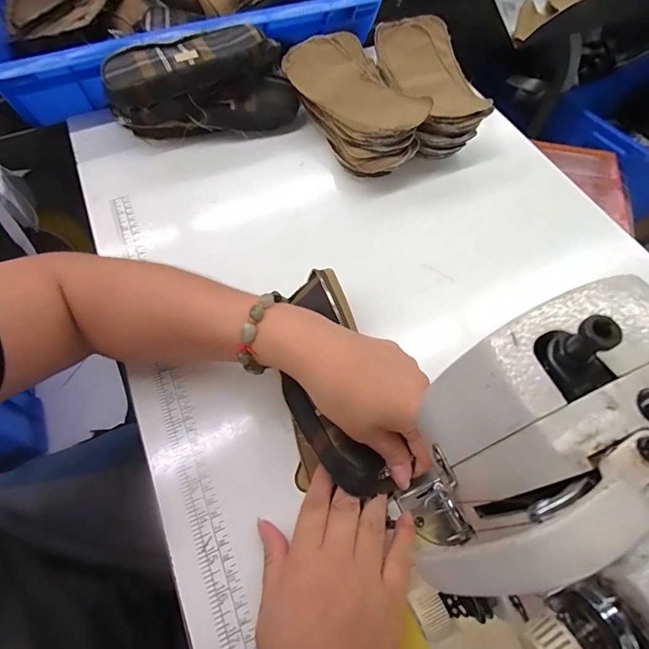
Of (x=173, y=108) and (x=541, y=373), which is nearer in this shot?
(x=541, y=373)

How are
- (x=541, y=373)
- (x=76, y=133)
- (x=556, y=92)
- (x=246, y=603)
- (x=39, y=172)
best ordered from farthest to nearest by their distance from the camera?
(x=556, y=92) → (x=39, y=172) → (x=76, y=133) → (x=246, y=603) → (x=541, y=373)

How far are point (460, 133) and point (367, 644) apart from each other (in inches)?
18.60

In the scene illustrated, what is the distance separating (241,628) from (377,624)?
98mm

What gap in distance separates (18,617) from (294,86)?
0.564 metres

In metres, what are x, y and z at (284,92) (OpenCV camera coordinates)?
(-0.050, -0.291, 0.492)

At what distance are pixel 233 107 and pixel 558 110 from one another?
37.07 inches

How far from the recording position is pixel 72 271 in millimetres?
296

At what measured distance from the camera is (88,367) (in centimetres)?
70.7

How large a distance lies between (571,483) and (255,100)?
1.703 feet

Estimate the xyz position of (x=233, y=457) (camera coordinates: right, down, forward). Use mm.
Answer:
(-74, 107, 316)

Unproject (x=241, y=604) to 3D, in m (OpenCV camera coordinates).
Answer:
(-0.057, 0.191, 0.268)

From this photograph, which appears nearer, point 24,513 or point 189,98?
point 24,513

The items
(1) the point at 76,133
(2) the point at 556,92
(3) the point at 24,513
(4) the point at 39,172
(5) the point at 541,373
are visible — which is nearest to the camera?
(5) the point at 541,373

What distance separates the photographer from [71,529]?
37.0 cm

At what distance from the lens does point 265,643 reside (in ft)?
0.741

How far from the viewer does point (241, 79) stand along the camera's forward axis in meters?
0.464

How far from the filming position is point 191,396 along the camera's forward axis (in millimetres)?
337

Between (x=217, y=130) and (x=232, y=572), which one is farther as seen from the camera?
(x=217, y=130)

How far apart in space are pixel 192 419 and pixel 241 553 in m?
0.110

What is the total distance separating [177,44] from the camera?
45.3 cm

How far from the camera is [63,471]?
1.362ft

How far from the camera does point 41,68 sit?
0.445 m
